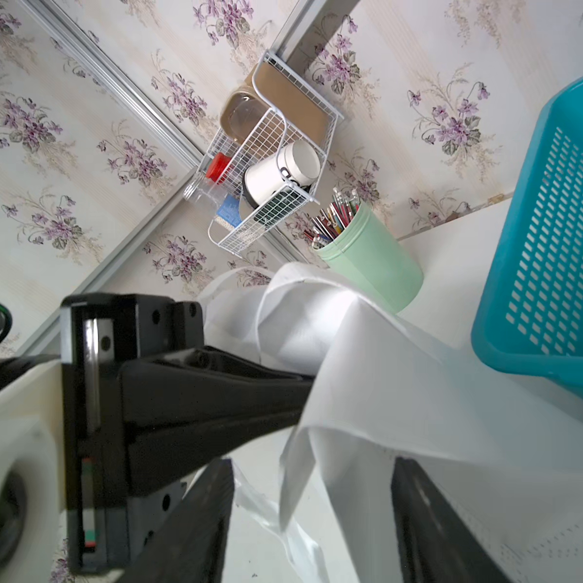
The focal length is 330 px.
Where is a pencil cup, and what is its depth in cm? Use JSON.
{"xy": [367, 256], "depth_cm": 47.7}
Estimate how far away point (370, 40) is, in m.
0.486
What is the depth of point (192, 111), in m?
0.746
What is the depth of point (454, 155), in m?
0.541
